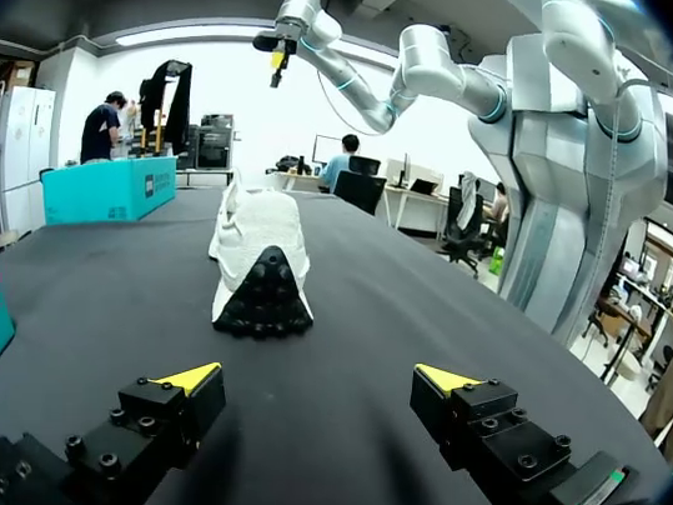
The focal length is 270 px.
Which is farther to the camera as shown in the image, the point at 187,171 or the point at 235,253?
the point at 187,171

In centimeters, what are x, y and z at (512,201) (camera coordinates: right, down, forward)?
(53.2, -16.0, 65.9)

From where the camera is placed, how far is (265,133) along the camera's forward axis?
291.8cm

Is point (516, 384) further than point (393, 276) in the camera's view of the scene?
No

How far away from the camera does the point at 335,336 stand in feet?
0.76

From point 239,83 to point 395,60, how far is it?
6.509 ft

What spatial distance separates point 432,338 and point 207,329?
8.59 inches

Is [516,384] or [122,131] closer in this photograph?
[516,384]

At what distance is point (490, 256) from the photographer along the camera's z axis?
3.47 m

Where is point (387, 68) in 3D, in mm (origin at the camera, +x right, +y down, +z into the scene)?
(765, -2625, 3041)

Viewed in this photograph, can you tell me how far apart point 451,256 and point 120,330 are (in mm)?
3246

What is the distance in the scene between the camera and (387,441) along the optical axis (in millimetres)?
131

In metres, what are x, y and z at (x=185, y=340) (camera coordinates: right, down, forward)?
(-0.123, 0.071, 0.182)

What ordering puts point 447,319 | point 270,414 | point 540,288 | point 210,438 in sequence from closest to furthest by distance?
point 210,438
point 270,414
point 447,319
point 540,288

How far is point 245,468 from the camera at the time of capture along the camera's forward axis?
3.87 inches

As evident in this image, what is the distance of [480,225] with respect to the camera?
2.62 metres

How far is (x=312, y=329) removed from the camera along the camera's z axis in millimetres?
235

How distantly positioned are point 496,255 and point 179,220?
3.52 metres

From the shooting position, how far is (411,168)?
352.1cm

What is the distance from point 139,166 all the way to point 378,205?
3216 millimetres

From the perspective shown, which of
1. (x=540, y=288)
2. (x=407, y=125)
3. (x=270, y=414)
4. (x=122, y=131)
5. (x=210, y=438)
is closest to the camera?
(x=210, y=438)

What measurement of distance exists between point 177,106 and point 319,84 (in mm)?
1812

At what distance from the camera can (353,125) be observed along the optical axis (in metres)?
3.23
